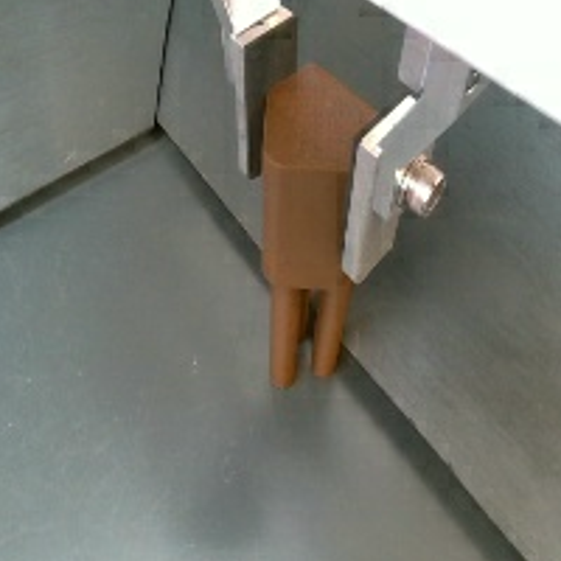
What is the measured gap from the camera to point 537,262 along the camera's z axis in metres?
0.161

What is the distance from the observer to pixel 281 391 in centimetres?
20.1

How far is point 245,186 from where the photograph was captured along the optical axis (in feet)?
0.791

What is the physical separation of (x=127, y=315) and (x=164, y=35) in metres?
0.153

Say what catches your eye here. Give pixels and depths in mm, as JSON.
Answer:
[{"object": "matt grey floor", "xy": [130, 461], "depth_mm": 184}]

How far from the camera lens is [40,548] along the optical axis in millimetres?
166

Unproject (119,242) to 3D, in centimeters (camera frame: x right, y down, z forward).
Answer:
(-9.1, -1.6, 24.9)

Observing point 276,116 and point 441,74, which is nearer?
point 441,74

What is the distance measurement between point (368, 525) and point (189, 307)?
0.116 metres

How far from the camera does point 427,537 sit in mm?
168

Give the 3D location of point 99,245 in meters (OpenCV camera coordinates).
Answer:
(-0.102, -0.015, 0.248)

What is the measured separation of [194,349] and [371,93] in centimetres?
12.4

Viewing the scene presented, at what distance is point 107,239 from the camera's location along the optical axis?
0.250 metres

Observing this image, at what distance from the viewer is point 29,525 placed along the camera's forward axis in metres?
0.170

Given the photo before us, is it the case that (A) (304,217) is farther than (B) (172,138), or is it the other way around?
(B) (172,138)

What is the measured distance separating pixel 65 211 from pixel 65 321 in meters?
0.065

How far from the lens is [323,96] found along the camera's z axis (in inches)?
5.81

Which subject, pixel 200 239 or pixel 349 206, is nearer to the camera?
pixel 349 206
